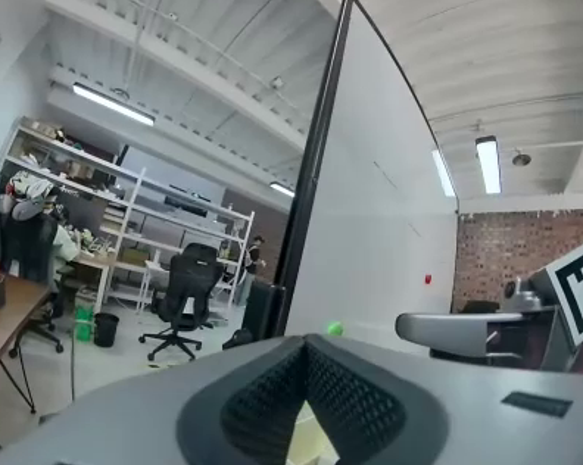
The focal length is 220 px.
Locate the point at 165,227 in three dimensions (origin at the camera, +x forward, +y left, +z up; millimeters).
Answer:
(5644, 3410, 114)

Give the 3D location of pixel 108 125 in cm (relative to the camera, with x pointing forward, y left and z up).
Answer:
(354.6, 374.7, 209.2)

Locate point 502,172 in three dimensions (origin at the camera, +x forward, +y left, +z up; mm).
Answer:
(2876, -3713, 1019)

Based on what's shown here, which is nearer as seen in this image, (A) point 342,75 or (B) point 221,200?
(A) point 342,75

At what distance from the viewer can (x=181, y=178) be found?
6.044m

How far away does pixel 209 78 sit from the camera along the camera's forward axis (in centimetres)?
246.3

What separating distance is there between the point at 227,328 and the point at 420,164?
171.86 inches

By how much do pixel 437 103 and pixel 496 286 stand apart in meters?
3.194

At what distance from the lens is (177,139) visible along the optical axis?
4213 mm

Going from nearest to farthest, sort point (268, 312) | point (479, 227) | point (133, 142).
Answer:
point (268, 312), point (479, 227), point (133, 142)

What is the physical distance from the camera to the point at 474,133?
2.352 metres

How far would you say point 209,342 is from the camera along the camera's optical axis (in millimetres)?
3294

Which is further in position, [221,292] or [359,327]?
[221,292]

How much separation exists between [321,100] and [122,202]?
4.222m

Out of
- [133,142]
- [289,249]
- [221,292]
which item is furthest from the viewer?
[221,292]

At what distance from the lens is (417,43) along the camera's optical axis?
4.967 feet

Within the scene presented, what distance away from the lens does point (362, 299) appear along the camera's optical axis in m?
0.387

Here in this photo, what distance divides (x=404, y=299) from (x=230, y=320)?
4787 mm

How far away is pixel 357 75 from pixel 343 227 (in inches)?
12.41

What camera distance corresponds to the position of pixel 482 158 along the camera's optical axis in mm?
2070

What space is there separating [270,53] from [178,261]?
8.530 feet

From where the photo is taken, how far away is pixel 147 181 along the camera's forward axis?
369.5 cm

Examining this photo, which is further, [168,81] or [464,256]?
[464,256]
